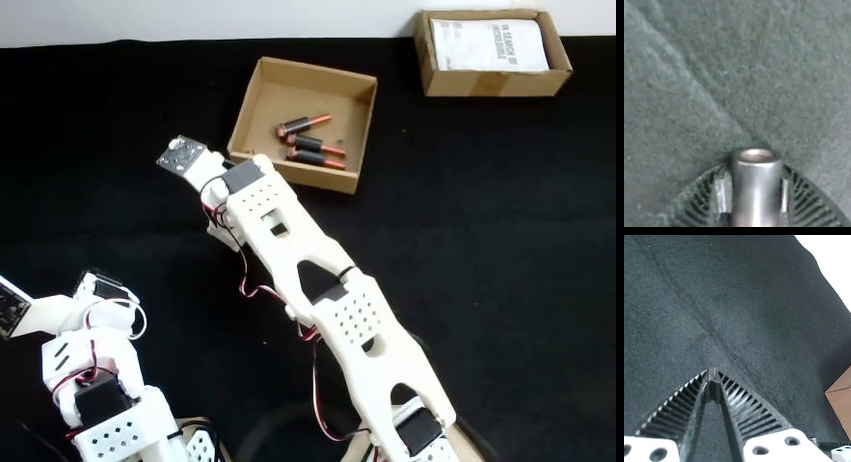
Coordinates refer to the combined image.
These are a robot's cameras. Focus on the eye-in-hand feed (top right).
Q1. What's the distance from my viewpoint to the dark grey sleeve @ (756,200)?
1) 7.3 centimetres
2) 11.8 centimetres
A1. 2

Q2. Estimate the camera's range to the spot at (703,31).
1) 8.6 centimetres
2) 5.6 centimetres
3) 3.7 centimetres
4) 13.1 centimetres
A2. 4

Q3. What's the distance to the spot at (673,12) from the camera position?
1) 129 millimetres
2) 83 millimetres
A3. 1

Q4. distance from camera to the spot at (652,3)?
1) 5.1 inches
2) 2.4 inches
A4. 1

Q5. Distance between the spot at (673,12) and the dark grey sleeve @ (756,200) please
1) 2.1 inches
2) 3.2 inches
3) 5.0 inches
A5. 2

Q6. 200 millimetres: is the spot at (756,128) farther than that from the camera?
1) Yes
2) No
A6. 2

